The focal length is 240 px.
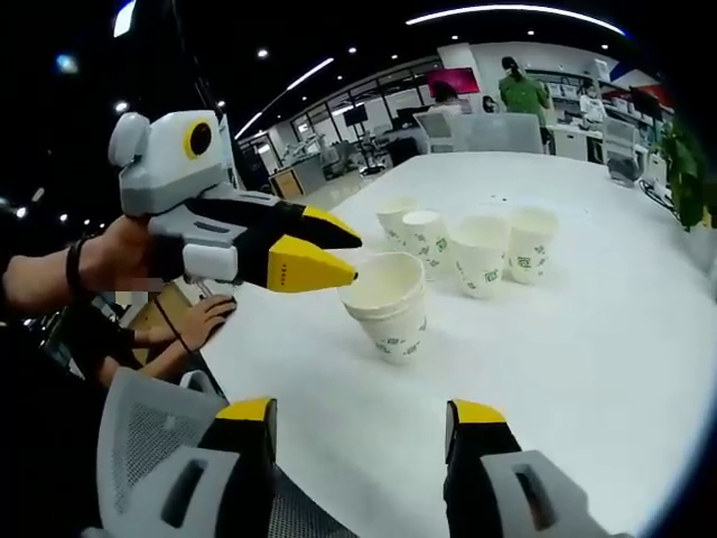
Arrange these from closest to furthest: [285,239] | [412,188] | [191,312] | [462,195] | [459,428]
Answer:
[459,428]
[285,239]
[191,312]
[462,195]
[412,188]

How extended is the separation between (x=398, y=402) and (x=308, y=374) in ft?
0.383

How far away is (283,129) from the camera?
4.807 metres

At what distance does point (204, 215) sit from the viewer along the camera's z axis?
13.4 centimetres

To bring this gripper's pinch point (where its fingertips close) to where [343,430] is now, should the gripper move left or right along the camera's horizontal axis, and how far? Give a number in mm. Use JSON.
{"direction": "left", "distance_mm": 27}

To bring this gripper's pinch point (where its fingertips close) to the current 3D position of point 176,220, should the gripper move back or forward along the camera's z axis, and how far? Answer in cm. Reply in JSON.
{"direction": "back", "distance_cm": 1.9}

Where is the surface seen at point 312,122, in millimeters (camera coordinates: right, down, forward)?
(-1180, -4024, 4700)

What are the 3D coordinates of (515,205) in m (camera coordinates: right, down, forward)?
(0.338, -0.174, 0.407)

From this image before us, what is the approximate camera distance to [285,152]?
425.4cm

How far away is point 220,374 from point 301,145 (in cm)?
488.2

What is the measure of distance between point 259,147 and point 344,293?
248.87 inches

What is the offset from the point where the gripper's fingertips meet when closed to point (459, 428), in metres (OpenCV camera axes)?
(0.028, 0.001, -0.054)

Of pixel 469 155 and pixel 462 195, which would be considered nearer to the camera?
pixel 462 195

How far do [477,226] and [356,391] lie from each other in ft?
0.745

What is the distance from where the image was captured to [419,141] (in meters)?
3.303

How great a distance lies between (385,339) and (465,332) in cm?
10.0

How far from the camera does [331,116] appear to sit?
441.0cm

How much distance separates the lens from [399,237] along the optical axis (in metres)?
0.374

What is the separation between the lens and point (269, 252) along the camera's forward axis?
11.8cm

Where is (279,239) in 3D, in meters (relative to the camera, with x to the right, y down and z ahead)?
(-0.045, -0.026, 0.126)

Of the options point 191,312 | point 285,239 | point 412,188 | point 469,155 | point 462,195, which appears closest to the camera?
point 285,239

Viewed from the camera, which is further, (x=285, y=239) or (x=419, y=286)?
(x=419, y=286)

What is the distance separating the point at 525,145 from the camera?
2.315ft

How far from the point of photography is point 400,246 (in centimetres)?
38.9

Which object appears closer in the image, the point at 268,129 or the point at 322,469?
the point at 322,469

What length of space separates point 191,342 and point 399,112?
458.2cm

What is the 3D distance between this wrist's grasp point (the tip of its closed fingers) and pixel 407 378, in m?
0.111
